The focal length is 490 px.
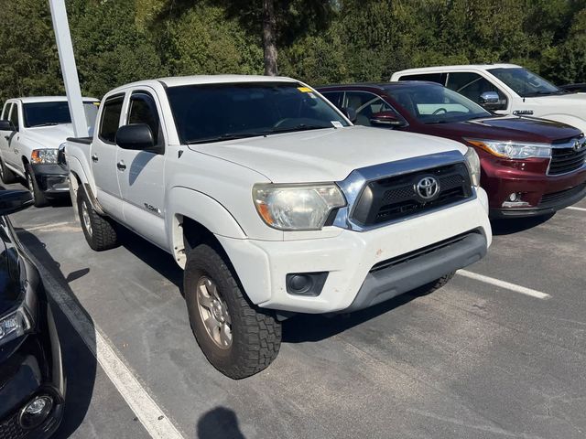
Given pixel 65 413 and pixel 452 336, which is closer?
pixel 65 413

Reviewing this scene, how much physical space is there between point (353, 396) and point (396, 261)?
2.73ft

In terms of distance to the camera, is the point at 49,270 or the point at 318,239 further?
the point at 49,270

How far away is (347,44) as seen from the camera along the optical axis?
4288 centimetres

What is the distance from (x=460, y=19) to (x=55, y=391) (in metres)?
43.7

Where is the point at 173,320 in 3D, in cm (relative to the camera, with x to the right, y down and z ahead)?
(-96, 81, 391)

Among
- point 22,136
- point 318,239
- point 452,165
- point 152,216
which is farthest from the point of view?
point 22,136

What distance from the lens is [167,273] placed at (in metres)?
4.91

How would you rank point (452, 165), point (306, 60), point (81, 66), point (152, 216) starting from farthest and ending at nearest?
point (306, 60)
point (81, 66)
point (152, 216)
point (452, 165)

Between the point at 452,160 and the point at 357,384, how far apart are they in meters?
1.52

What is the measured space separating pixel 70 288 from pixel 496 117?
17.0 ft

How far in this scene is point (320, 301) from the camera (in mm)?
2619

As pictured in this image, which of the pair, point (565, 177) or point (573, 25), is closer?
point (565, 177)

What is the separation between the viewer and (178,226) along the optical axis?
340 centimetres

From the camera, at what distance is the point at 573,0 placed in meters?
39.0

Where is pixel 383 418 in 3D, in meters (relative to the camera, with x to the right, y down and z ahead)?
(0.49, 1.08, 2.66)

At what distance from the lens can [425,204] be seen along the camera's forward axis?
9.71 ft

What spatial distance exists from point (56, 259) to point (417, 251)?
14.5ft

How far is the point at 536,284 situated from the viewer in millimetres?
4164

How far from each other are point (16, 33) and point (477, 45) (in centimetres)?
3321

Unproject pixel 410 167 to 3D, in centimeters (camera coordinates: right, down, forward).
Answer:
(69, -30, 286)

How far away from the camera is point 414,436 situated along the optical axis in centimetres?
251

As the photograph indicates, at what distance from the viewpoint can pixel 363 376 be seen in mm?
3039
